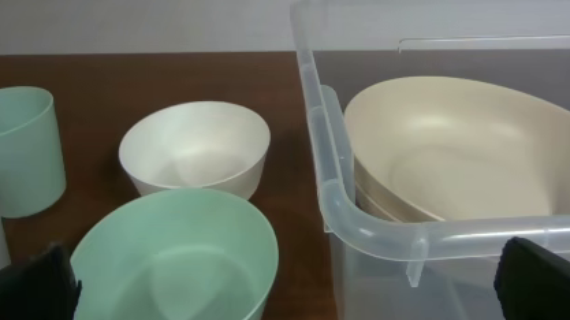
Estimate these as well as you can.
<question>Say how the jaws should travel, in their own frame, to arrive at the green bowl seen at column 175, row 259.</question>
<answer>Left 80 mm, down 156 mm, forward 157 mm</answer>
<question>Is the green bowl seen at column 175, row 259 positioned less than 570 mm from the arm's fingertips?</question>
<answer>Yes</answer>
